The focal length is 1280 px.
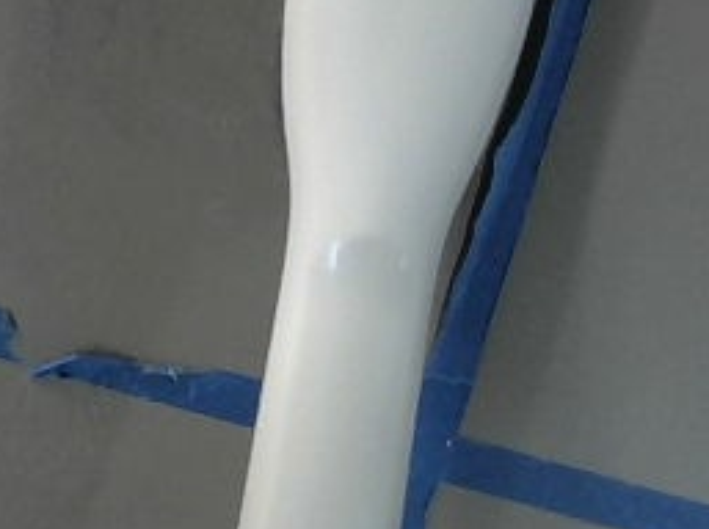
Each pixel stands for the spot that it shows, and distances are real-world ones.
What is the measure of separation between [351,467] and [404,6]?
0.067 m

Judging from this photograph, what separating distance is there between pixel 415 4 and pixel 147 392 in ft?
0.323

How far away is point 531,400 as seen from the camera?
25.4 cm

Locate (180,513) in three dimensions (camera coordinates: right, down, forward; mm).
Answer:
(-34, 49, 249)

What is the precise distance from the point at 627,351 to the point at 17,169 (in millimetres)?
123

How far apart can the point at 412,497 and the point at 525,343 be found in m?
0.037

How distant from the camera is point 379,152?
0.620 ft

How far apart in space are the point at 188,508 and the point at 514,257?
80 mm

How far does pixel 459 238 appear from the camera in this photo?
248mm

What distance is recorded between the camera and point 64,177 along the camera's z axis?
0.784 ft

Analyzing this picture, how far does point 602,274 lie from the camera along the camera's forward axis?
253 mm

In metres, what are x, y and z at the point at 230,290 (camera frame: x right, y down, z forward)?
(-0.024, 0.005, 0.245)

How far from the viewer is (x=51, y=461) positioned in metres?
0.245

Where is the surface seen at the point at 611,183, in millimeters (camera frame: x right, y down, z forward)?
(49, -16, 251)

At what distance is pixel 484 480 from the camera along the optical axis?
0.837 feet

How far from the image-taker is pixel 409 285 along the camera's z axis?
19.0 cm

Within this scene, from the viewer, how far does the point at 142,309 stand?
0.799ft
